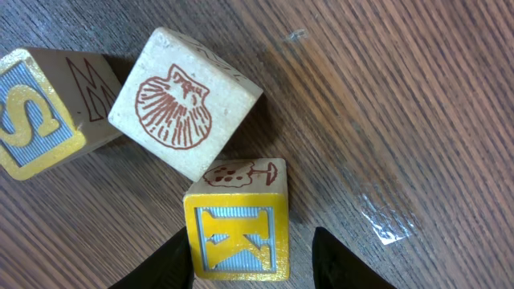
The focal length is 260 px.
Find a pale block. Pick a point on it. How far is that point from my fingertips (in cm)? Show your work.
Where the fingertips would meet: at (254, 239), depth ≈ 9.5 cm
Pale block: at (188, 97), depth ≈ 6.6 cm
Forward = object depth - fingertip depth = 6.6 - 9.5 = -2.9 cm
Right of the fingertips ≈ -1.7 cm
Down from the fingertips ≈ -4.7 cm
Straight-line distance = sqrt(forward^2 + right^2 + down^2) = sqrt((-2.9)^2 + (-1.7)^2 + (-4.7)^2) = 5.8 cm
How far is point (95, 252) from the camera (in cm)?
12.0
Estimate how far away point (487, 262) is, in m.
0.104
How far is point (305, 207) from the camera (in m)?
0.104
